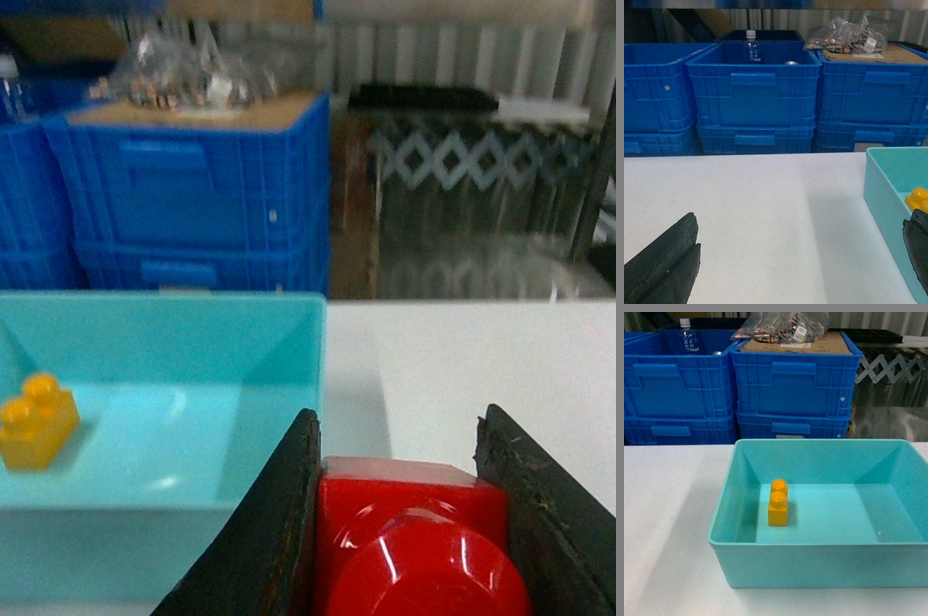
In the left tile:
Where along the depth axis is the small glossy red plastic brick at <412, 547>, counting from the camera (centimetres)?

The depth is 7 centimetres.

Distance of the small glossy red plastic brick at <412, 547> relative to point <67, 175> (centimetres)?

Around 73 centimetres, point to point.

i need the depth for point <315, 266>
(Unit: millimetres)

842 millimetres from the camera.

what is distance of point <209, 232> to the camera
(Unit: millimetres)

695 millimetres, roughly.

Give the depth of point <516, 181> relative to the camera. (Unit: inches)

Estimated at 60 inches.

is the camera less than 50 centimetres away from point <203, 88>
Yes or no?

no

